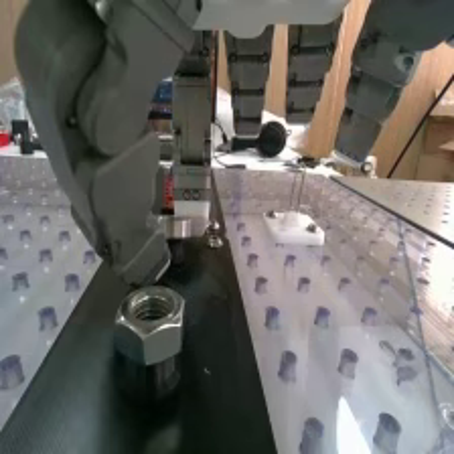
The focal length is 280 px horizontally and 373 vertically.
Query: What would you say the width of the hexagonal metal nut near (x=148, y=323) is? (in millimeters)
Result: 17 millimeters
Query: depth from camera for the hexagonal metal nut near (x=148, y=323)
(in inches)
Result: 2.9 inches
